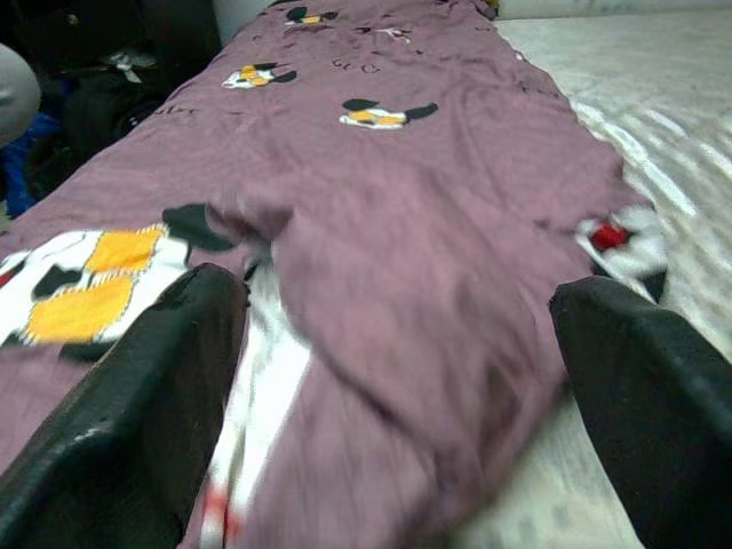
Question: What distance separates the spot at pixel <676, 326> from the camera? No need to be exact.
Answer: Roughly 0.07 m.

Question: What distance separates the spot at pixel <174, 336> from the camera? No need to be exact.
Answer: Roughly 0.07 m.

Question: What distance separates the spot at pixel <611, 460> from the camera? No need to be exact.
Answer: Roughly 0.08 m.

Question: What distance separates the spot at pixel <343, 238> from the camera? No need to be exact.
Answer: Roughly 0.23 m.

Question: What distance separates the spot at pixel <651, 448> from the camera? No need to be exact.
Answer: Roughly 0.07 m.

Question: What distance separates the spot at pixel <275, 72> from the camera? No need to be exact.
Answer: Roughly 0.88 m.

